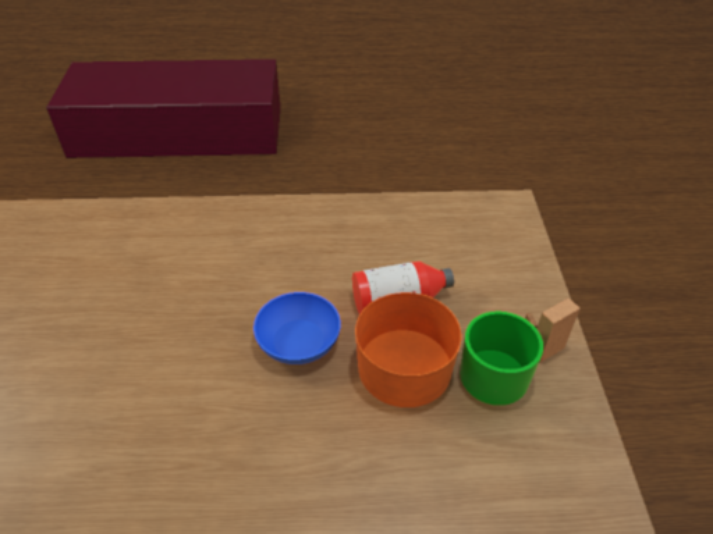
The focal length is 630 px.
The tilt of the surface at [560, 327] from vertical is 1°.
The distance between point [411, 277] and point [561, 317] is 8.5 inches.
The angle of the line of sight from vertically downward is 44°.
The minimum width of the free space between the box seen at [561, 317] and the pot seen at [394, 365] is 4.4 inches.
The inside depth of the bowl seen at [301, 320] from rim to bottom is 1.4 inches.
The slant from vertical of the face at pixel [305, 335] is 90°.
